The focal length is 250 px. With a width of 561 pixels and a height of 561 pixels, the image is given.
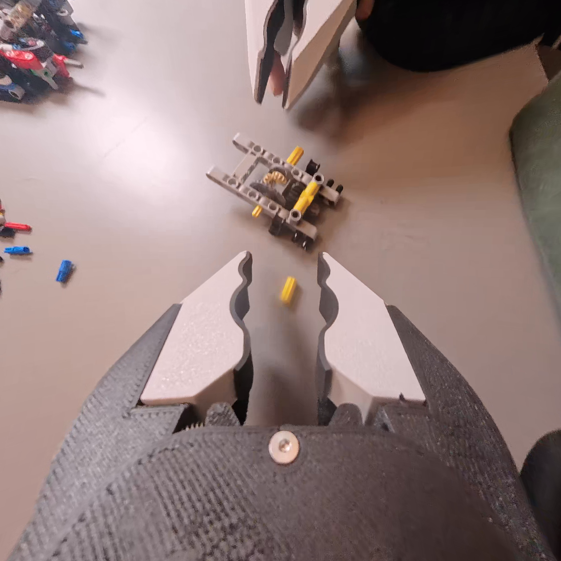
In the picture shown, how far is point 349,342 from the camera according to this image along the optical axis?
0.079 metres

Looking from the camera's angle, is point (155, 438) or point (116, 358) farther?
point (116, 358)

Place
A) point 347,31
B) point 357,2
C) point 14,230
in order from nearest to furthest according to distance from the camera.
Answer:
point 357,2 < point 14,230 < point 347,31

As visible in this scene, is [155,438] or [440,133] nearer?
[155,438]

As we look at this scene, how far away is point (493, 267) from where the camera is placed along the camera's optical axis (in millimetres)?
170

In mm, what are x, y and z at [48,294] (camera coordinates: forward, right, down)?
(173, -158, 9)

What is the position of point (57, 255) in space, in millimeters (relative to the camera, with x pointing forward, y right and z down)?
(181, -159, -19)

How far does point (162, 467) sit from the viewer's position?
0.158 ft

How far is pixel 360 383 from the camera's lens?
66 millimetres

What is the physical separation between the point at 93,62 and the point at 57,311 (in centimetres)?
23.4

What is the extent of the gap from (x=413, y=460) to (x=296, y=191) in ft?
0.518

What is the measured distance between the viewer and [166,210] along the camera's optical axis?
190 millimetres

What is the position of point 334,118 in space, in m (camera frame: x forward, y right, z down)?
(0.209, 0.046, -0.139)

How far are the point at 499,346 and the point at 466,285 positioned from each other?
0.139ft

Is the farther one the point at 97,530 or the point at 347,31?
the point at 347,31

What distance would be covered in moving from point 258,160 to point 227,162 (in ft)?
0.117

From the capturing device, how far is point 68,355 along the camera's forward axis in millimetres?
162

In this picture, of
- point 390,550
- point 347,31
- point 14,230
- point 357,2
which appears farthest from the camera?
point 347,31

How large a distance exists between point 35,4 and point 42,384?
1.003ft

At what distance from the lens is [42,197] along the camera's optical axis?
7.66 inches

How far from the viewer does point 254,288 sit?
171 mm

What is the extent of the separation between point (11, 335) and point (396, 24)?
1.258ft

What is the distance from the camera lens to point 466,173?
191mm
